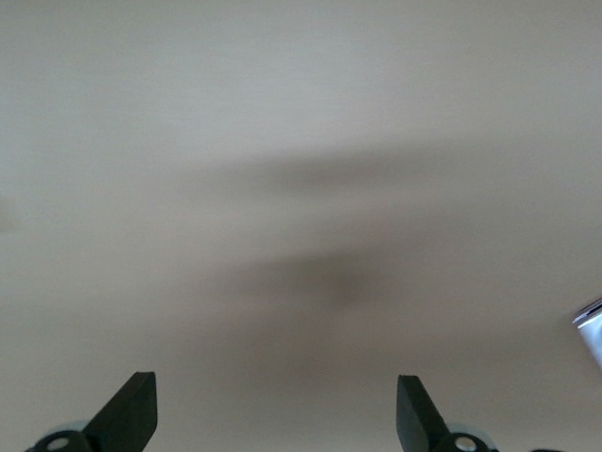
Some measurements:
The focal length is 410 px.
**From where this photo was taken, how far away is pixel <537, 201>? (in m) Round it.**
Close to 0.34 meters.

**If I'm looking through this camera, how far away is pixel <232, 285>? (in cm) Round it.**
About 36 centimeters.

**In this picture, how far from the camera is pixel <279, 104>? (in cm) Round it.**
Estimated at 32 centimeters.

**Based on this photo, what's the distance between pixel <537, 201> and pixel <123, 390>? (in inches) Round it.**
Straight line: 13 inches.

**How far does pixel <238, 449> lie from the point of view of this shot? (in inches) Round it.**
Approximately 16 inches.

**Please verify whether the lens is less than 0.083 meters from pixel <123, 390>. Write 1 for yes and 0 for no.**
0

